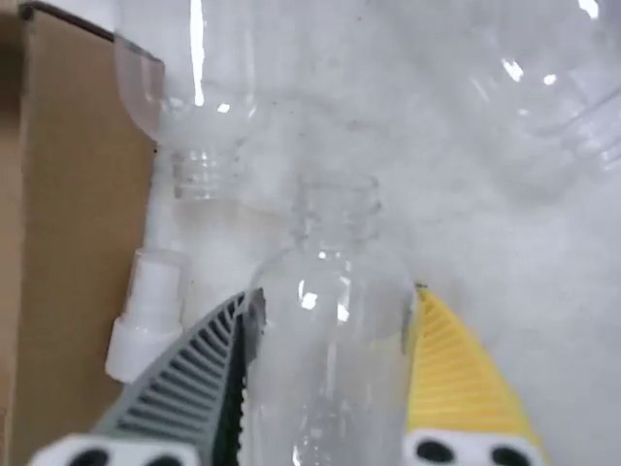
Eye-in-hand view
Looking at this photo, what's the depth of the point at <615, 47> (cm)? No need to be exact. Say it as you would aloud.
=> Thirteen centimetres
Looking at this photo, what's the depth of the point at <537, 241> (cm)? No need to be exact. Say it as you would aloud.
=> Thirteen centimetres
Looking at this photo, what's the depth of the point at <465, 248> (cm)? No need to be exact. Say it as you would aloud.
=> Fourteen centimetres
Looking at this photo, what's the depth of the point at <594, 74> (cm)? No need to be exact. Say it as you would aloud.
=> Thirteen centimetres
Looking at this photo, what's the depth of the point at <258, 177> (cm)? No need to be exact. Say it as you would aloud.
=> Fifteen centimetres
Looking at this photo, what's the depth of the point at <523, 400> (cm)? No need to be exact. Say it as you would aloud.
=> Fourteen centimetres
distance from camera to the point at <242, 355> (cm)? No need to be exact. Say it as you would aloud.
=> Fourteen centimetres
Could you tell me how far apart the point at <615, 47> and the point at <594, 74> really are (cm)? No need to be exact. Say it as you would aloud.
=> One centimetre
